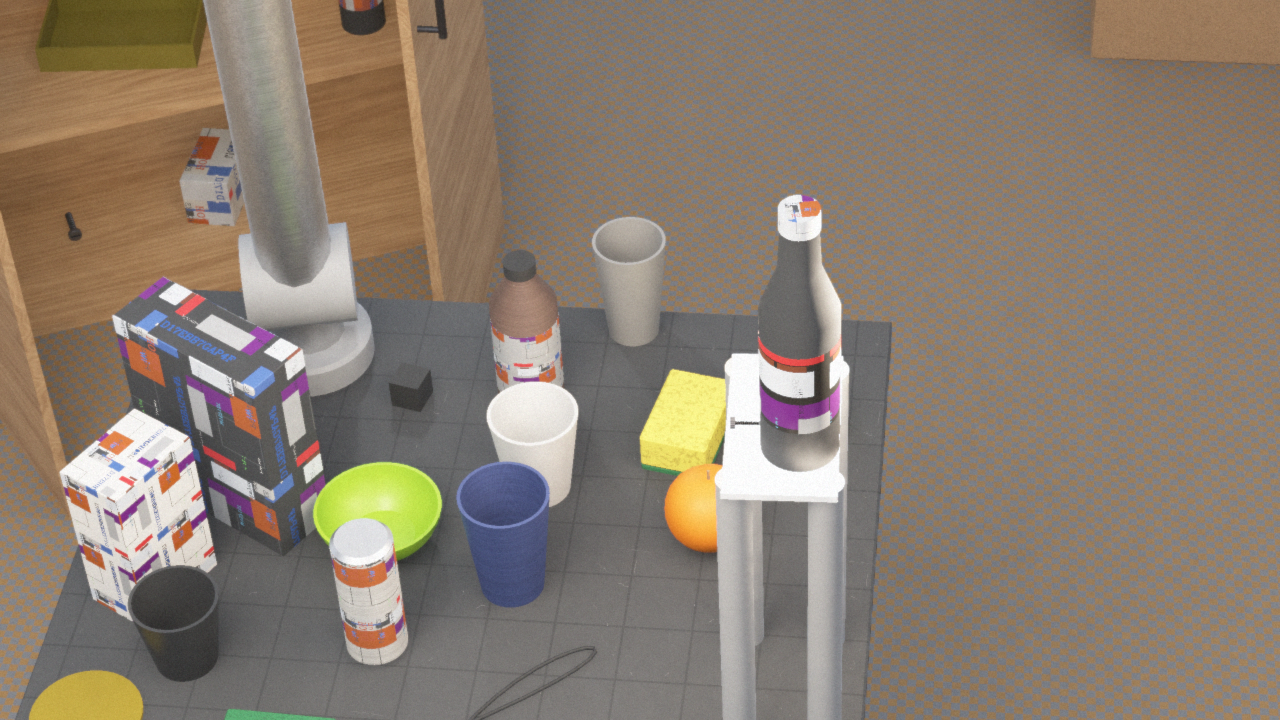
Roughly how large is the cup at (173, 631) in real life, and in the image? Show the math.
True size: about 9.7 cm
Endpoints: (173, 565), (173, 680)
Size in pixels = 680 - 565 = 115 px
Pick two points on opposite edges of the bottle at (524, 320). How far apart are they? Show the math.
True size: about 6.1 cm
Endpoints: (491, 324), (558, 318)
Size in pixels = sqrt((558 - 491)^2 + (324 - 318)^2) = 67 px
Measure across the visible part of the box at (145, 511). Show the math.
True size: about 11.2 cm
Endpoints: (75, 530), (202, 497)
Size in pixels = sqrt((202 - 75)^2 + (530 - 497)^2) = 131 px
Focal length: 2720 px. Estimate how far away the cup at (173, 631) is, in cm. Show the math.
Depth = focal length * true size / size in pixels = 2720 * 9.7 / 115 = 229.4 cm
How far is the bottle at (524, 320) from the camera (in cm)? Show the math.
Depth = focal length * true size / size in pixels = 2720 * 6.1 / 67 = 247.6 cm
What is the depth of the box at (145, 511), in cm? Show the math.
Depth = focal length * true size / size in pixels = 2720 * 11.2 / 131 = 232.5 cm
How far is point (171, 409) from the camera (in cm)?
239.5
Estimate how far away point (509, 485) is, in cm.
235.4
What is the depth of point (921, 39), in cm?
415.9
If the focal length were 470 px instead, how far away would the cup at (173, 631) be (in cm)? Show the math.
Depth = focal length * true size / size in pixels = 470 * 9.7 / 115 = 39.6 cm
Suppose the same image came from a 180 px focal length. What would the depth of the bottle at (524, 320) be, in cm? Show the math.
Depth = focal length * true size / size in pixels = 180 * 6.1 / 67 = 16.4 cm
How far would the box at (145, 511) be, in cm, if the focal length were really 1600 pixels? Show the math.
Depth = focal length * true size / size in pixels = 1600 * 11.2 / 131 = 136.8 cm
